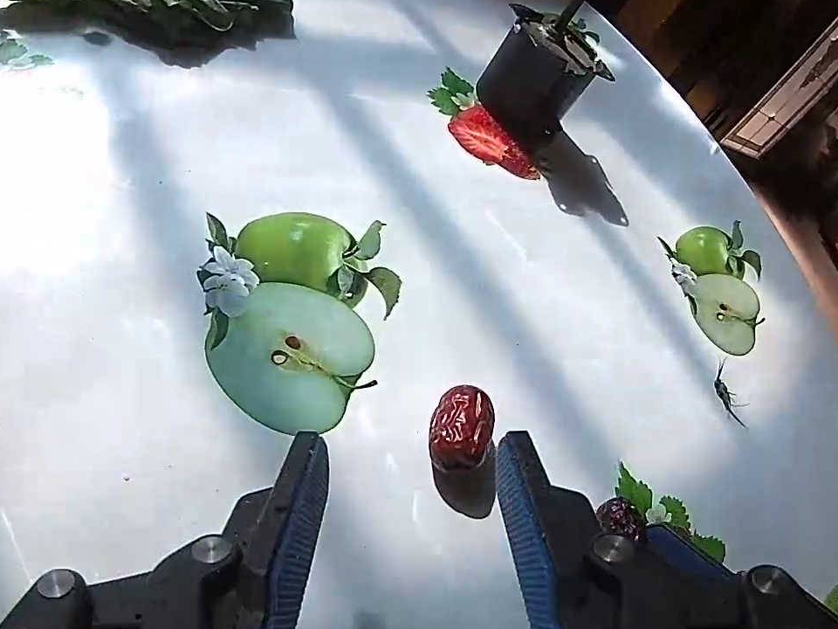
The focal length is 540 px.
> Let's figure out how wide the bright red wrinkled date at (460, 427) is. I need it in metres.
0.021
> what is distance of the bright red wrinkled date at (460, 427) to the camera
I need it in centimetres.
16.9
